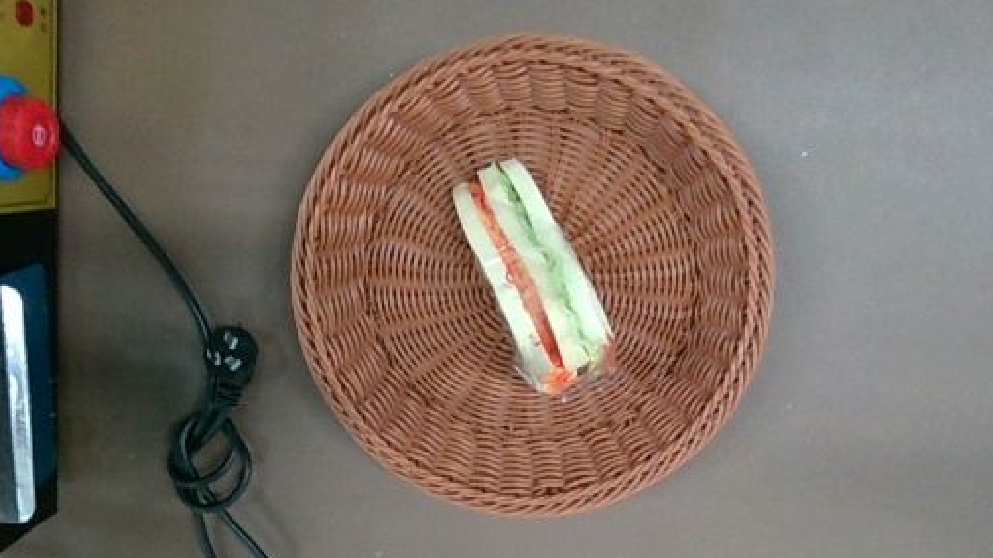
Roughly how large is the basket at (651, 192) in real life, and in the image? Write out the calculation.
True size ≈ 29.1 cm
Edge pixels: (531, 34), (531, 513)
Size in the image = 513 - 34 = 479 px
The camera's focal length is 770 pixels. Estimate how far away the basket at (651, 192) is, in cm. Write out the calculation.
Depth = focal length * true size / size in the image = 770 * 29.1 / 479 = 46.8 cm
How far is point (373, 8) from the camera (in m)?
0.47
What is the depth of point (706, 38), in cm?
46.7
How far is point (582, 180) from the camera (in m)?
0.48
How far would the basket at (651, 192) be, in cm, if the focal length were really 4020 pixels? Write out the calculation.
Depth = focal length * true size / size in the image = 4020 * 29.1 / 479 = 244.2 cm
